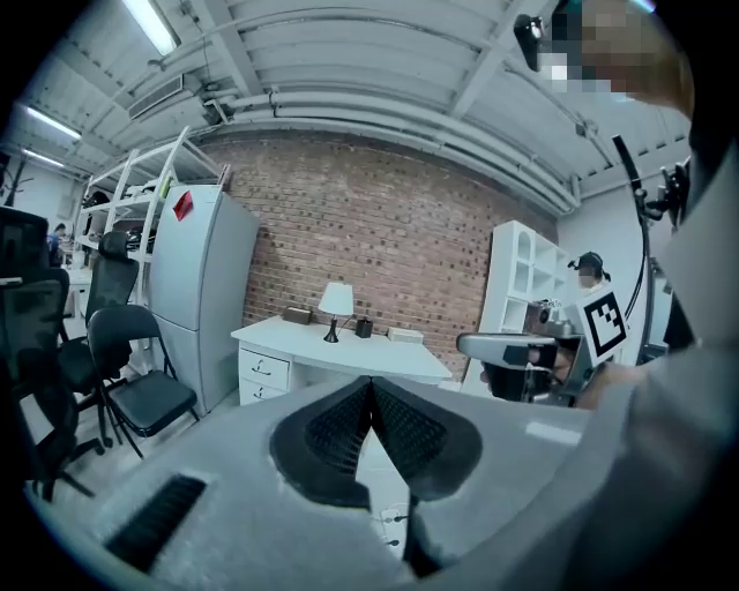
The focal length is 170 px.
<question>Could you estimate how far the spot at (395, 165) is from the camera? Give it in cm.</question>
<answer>142.9</answer>
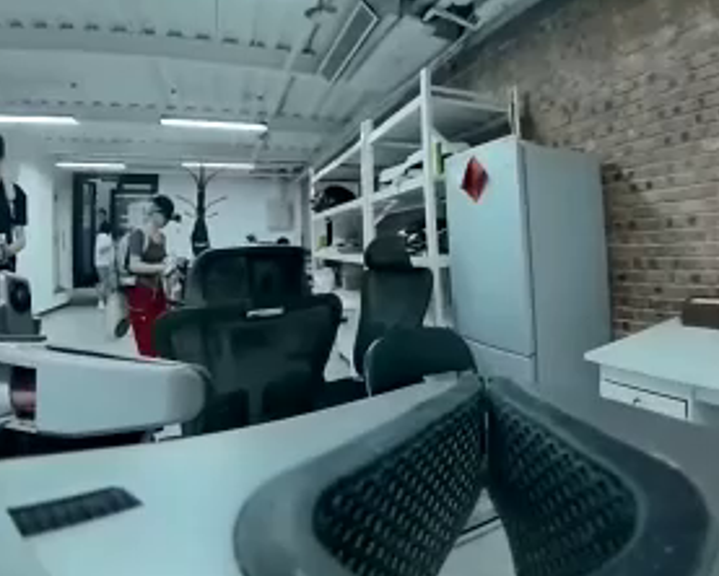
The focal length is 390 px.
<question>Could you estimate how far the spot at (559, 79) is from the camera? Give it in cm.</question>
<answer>169.4</answer>
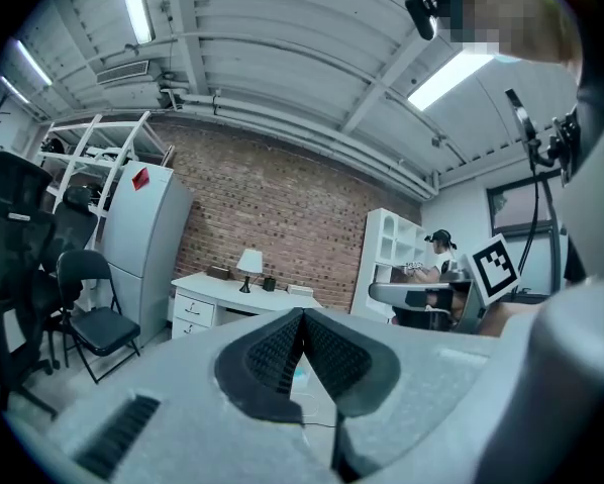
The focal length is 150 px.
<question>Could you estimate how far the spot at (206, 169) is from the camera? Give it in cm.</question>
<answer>151.6</answer>
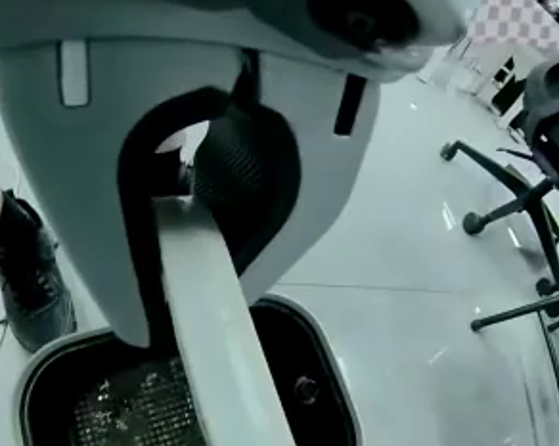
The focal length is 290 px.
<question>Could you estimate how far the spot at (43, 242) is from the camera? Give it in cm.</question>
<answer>42.8</answer>
